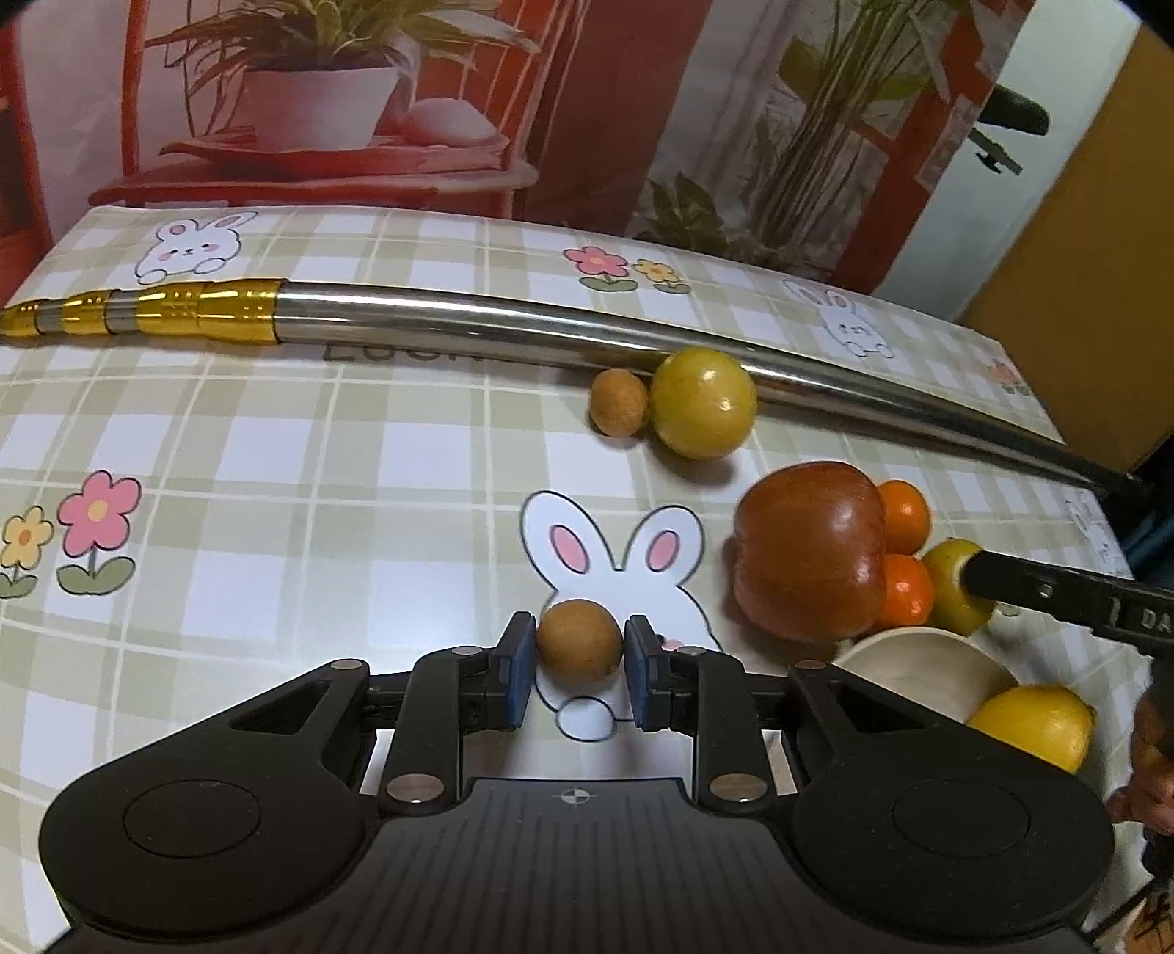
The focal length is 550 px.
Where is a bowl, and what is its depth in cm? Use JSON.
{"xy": [931, 667], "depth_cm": 18.8}
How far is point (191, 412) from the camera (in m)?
0.189
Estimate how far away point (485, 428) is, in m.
0.223
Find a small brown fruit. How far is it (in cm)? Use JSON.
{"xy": [617, 405], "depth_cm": 22.3}
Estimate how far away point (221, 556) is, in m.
0.162
